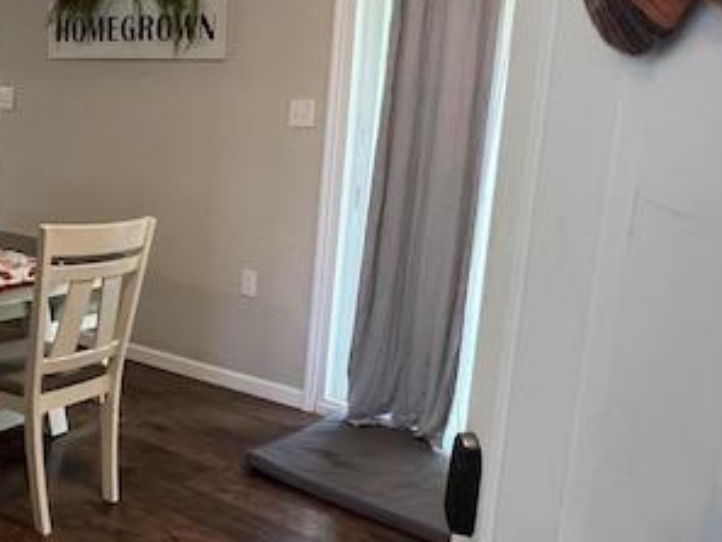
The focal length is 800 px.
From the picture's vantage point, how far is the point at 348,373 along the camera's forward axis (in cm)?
337

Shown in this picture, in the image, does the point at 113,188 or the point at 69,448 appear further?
the point at 113,188

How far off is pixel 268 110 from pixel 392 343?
113 centimetres

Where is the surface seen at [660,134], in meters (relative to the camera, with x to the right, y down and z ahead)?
(0.15, -0.07, 0.45)

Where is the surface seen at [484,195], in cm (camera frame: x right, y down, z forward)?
(43, -28, 310)

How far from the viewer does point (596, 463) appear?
1.65 feet

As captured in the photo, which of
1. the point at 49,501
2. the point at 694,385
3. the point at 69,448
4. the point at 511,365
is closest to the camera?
the point at 694,385

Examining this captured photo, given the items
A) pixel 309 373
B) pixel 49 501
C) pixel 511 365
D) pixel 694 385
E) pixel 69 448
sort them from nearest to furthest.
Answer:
pixel 694 385, pixel 511 365, pixel 49 501, pixel 69 448, pixel 309 373

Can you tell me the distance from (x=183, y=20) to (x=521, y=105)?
3.10 m

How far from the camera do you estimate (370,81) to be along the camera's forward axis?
337 centimetres

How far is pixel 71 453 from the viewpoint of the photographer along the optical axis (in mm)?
2846

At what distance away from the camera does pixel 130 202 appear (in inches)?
152

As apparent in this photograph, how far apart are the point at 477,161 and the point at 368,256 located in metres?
0.56

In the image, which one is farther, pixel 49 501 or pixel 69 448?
pixel 69 448

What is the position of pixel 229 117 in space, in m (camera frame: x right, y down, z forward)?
(-0.59, -0.69, 3.55)

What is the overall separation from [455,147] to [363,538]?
1425 millimetres

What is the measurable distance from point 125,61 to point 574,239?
3566 millimetres

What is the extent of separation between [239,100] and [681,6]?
10.7ft

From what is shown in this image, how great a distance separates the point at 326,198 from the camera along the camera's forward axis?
3.39 m

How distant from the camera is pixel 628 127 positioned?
50 cm

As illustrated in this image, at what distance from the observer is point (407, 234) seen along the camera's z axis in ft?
10.5

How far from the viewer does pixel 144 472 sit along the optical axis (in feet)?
9.03
